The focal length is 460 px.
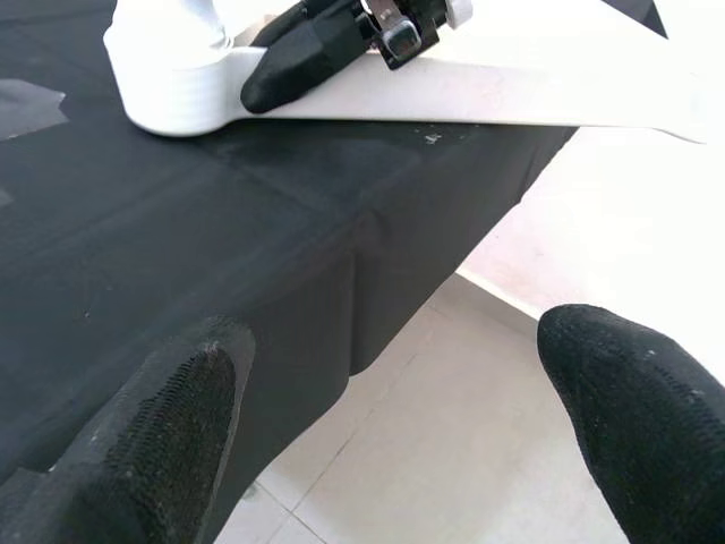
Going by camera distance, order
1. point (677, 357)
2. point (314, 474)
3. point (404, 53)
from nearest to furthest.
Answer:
point (677, 357) → point (404, 53) → point (314, 474)

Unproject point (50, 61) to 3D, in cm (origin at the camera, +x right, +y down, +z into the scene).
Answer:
(-20.8, -13.7, 29.8)

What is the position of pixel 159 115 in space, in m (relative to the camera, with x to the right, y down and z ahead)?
(-0.113, -0.084, 0.247)

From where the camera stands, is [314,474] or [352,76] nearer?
[352,76]

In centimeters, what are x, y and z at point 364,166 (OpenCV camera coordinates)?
(-0.2, -5.9, 25.8)

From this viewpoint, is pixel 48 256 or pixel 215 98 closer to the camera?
pixel 48 256

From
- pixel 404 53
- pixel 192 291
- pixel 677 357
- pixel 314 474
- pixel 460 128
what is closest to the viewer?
pixel 677 357

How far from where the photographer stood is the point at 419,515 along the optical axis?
792 millimetres

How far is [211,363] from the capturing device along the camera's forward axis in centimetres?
8.1

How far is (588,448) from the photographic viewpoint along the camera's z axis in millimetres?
83

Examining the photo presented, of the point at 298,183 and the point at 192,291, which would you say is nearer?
the point at 192,291

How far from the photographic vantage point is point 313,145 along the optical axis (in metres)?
0.26

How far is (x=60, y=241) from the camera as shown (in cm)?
19.1

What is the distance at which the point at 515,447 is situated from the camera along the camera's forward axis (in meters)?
0.91

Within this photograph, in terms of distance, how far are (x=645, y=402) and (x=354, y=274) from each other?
0.587 feet

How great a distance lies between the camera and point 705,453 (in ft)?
0.20

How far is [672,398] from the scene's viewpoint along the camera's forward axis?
6.8 cm

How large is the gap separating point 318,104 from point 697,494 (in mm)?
255

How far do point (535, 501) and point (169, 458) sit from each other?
940mm

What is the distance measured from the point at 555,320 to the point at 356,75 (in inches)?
8.27

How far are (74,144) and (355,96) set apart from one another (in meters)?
0.16

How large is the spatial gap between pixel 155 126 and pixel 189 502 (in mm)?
232

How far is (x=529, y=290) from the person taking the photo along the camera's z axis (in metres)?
1.12
